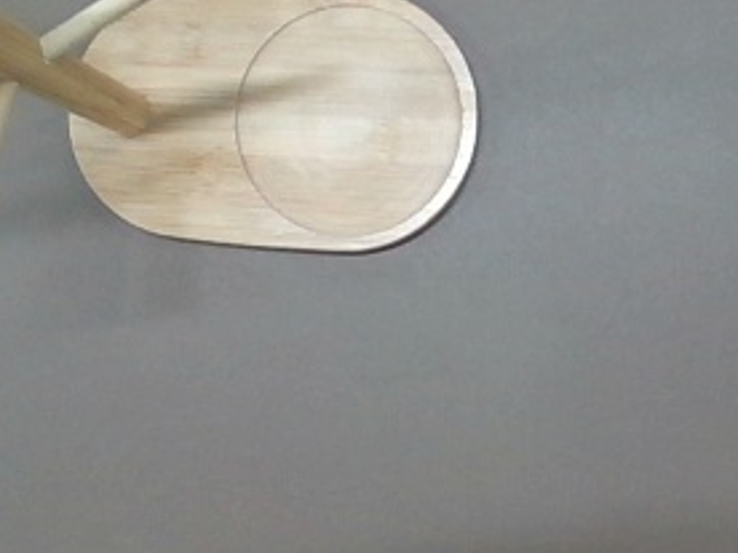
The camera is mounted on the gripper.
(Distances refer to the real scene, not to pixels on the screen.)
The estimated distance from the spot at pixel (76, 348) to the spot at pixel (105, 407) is 36 millimetres.
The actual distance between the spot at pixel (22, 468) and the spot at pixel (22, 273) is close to 108 millimetres.
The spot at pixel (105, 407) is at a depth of 577 millimetres.
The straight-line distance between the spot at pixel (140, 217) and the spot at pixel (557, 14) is 244 millimetres.
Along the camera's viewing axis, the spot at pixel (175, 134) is 570 millimetres out.
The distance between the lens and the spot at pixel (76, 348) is 581 millimetres.
